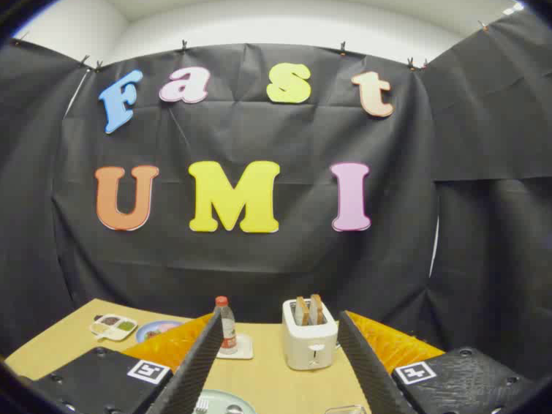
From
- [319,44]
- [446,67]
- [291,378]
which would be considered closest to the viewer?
[291,378]

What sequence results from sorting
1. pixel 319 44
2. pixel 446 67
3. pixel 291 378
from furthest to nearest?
pixel 319 44
pixel 446 67
pixel 291 378

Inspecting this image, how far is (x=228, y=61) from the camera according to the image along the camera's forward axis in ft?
2.951

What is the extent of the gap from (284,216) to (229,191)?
23.7 cm

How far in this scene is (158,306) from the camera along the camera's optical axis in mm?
836

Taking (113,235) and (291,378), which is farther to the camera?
(113,235)

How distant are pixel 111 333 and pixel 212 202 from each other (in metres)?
0.688

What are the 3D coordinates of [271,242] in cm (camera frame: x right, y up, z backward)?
(-1.7, -15.1, -87.1)

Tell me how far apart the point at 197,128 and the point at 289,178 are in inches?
17.82

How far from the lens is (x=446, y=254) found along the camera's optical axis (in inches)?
29.73

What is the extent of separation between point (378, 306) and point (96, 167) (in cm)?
145.6

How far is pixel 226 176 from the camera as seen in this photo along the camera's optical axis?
881mm

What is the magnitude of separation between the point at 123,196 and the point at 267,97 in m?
0.776

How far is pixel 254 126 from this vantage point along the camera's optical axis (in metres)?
0.889

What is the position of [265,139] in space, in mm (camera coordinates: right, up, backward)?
(-42, 303, -888)

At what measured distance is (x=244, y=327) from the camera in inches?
28.64

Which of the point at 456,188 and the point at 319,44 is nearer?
the point at 456,188

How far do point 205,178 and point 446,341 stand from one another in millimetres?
1237

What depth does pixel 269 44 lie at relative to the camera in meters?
0.903

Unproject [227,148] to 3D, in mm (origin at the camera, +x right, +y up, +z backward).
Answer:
(-189, 260, -883)

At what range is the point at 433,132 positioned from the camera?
846 mm

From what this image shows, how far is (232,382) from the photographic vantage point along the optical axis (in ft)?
1.406
